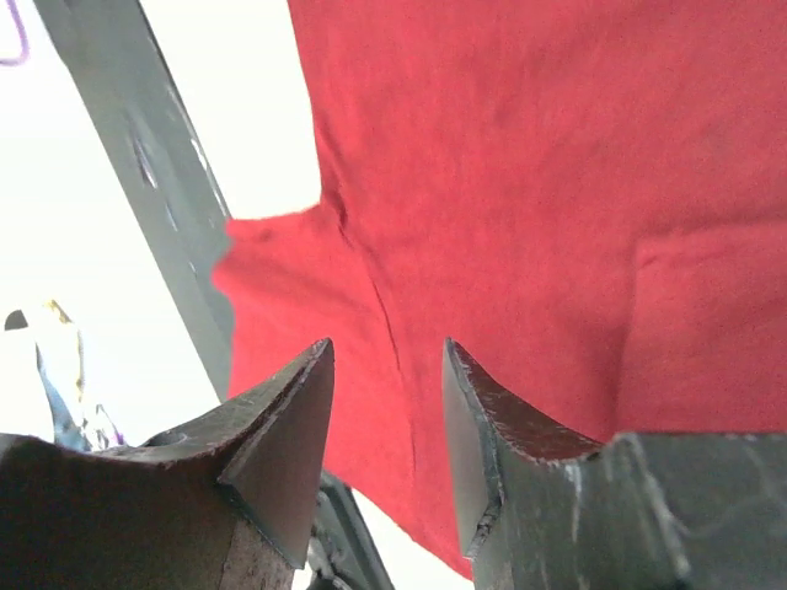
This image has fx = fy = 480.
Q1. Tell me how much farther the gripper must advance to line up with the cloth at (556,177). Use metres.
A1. About 0.077 metres.

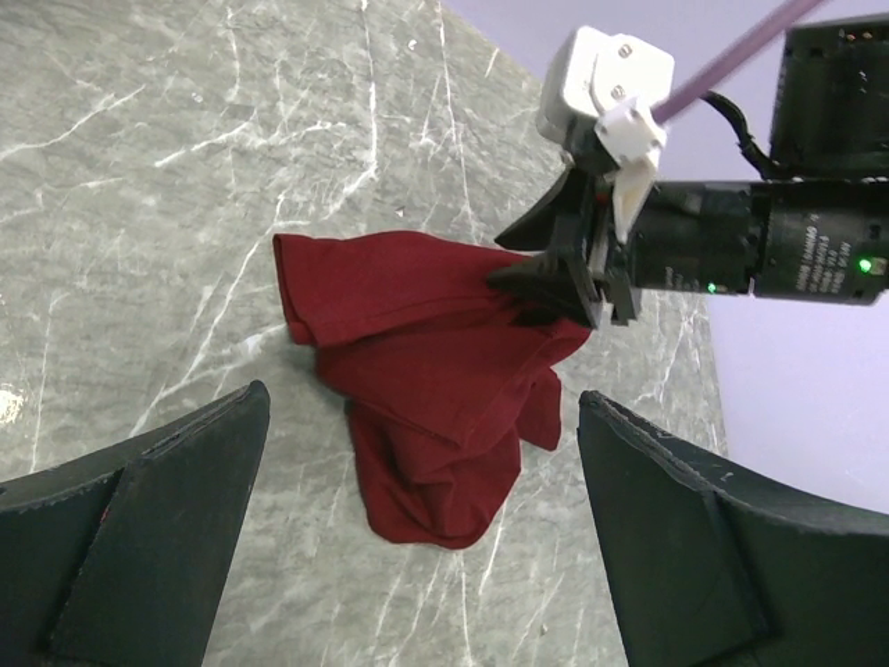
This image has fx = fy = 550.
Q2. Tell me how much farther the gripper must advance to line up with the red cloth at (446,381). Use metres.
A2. About 0.121 metres.

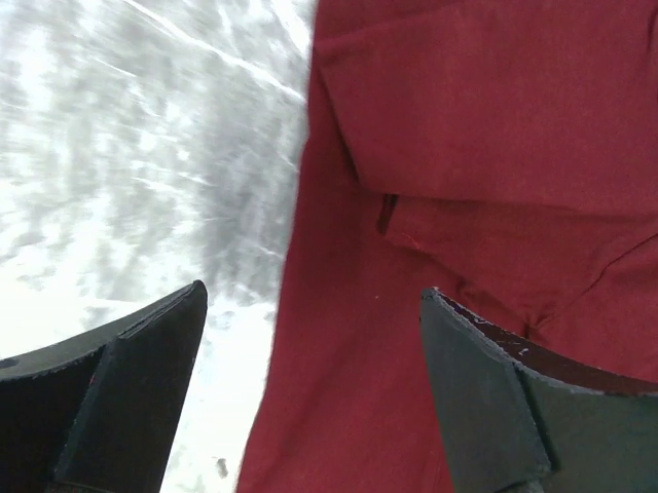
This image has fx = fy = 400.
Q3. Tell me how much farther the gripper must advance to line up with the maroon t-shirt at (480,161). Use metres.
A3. About 0.086 metres.

